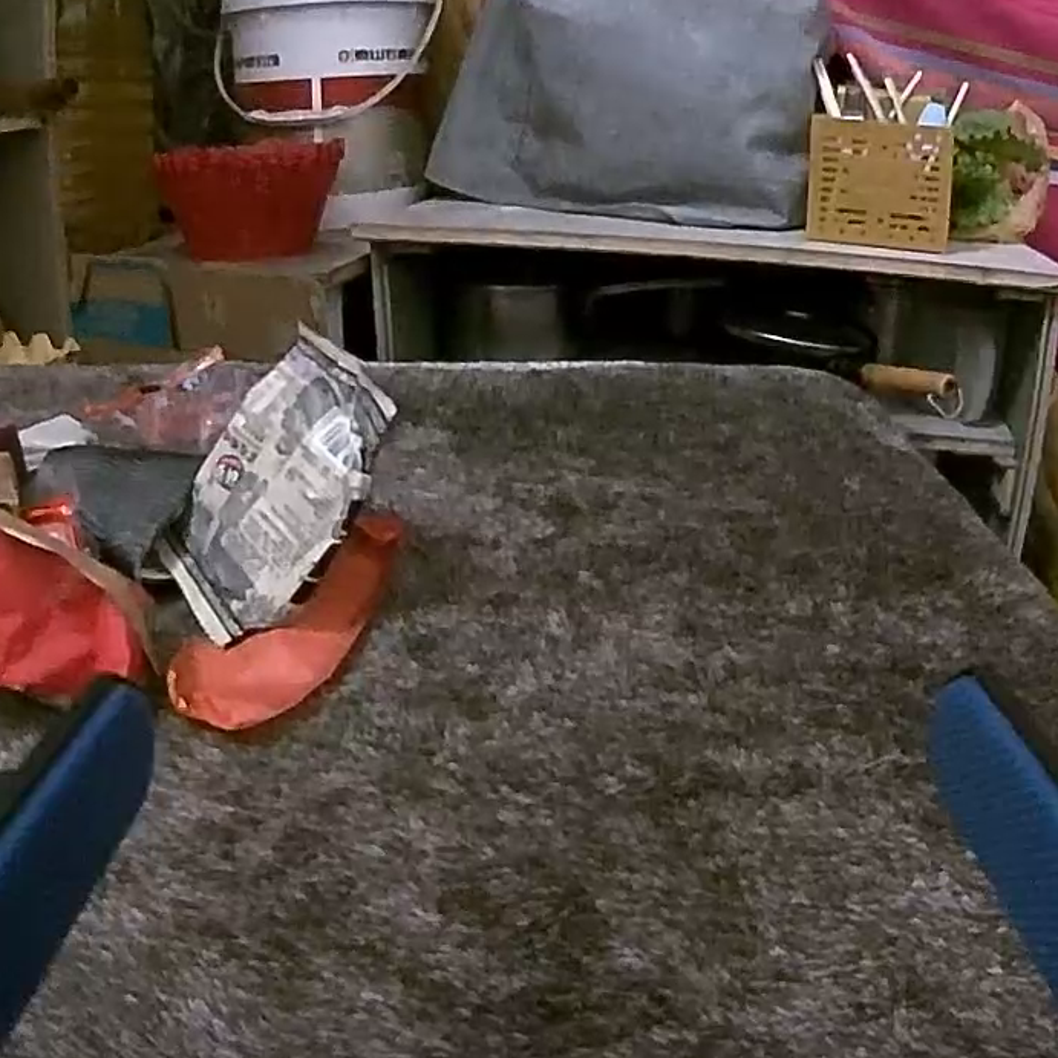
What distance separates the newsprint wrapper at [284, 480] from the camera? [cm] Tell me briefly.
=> Relative to the camera, the newsprint wrapper at [284, 480] sits at a depth of 36.5 cm.
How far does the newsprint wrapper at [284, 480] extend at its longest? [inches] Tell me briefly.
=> In real life, the newsprint wrapper at [284, 480] is about 4.8 in long.
